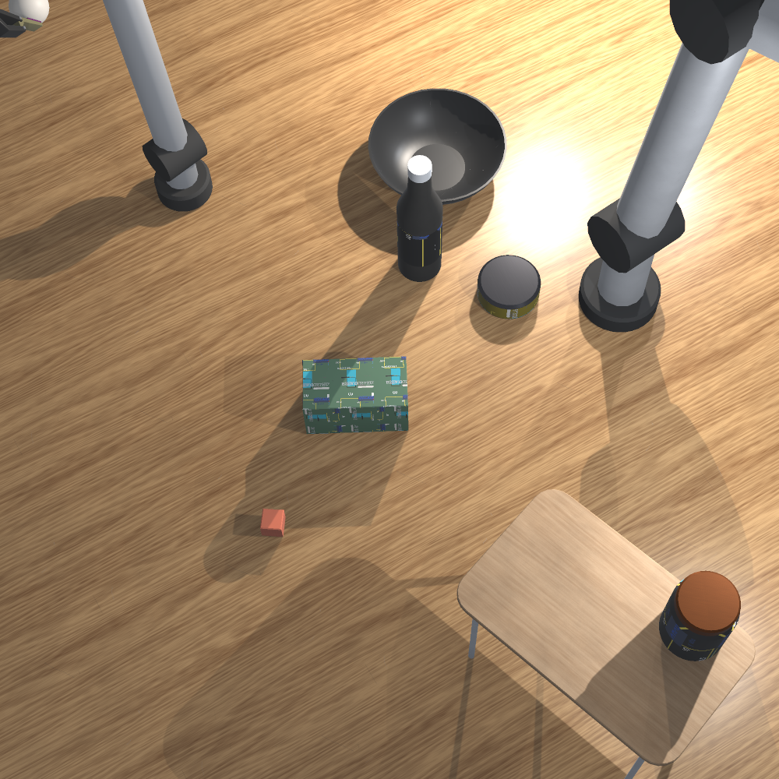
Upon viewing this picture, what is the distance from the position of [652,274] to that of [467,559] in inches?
18.41

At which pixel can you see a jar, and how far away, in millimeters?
(699, 615), 1385 millimeters

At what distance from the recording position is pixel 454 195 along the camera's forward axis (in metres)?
1.976

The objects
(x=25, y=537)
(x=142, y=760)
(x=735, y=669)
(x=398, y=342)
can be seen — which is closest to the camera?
(x=735, y=669)

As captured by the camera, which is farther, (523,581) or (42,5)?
(42,5)

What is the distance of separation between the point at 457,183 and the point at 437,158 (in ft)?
0.170

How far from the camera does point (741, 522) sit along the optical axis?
176.3 cm

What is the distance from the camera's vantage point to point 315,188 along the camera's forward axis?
6.560 ft

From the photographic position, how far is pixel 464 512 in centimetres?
177.7

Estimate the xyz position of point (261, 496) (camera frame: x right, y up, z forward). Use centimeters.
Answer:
(-16.3, -13.7, 179.1)

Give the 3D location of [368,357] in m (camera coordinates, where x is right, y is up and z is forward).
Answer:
(-0.027, 0.040, 1.792)

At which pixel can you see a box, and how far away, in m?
(355, 395), 1.769 m

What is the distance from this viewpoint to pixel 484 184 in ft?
6.408

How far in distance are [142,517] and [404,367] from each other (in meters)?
0.384

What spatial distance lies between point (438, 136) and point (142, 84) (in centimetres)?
45.9

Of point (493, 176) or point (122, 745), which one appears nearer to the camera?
point (122, 745)

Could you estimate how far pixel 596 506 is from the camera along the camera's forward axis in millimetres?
1777

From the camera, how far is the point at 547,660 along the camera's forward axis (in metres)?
1.470

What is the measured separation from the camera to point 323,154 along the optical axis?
79.76 inches
